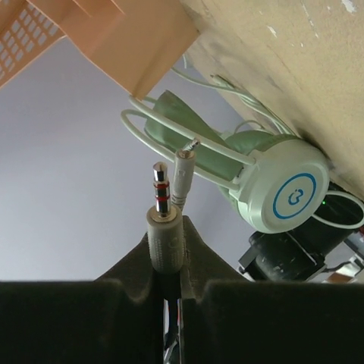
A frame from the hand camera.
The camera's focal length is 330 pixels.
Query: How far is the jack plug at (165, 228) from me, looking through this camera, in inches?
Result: Somewhere near 3.4 in.
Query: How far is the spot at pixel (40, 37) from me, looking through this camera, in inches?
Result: Somewhere near 17.7 in.
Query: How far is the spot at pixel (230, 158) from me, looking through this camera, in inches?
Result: Somewhere near 11.7 in.
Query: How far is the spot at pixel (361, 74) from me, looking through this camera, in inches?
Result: Somewhere near 5.6 in.
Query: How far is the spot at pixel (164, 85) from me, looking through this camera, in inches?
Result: Somewhere near 25.1 in.
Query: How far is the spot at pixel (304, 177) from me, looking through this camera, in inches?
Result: Somewhere near 12.2 in.
